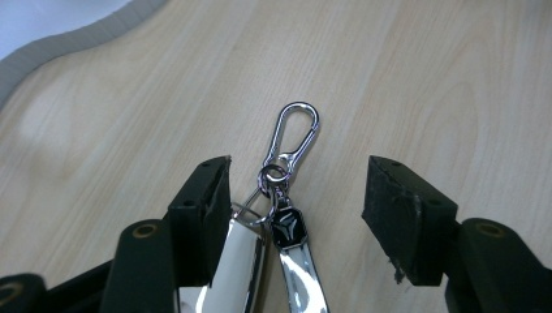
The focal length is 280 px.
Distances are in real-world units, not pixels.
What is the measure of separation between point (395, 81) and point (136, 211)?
0.155m

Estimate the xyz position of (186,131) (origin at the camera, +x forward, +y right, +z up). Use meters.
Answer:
(0.157, -0.050, 0.014)

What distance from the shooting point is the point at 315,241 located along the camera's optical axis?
13.6 centimetres

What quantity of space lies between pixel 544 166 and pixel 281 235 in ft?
0.432

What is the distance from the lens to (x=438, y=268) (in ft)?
0.240

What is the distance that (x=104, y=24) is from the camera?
0.167m

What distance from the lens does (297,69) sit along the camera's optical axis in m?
0.161

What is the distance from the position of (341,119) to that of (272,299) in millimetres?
96

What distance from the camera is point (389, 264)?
13.1 cm

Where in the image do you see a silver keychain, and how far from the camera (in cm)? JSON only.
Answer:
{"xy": [287, 170], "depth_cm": 14.4}

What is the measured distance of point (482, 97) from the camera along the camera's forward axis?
14.8cm

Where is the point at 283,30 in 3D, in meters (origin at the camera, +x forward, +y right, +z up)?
(0.168, 0.004, 0.075)

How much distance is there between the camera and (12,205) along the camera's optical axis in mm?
154

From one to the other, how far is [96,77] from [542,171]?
0.247 m

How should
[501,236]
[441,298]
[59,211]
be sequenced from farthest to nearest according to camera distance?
[59,211], [441,298], [501,236]

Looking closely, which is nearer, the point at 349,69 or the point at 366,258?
the point at 366,258

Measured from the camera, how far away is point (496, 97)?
0.147m
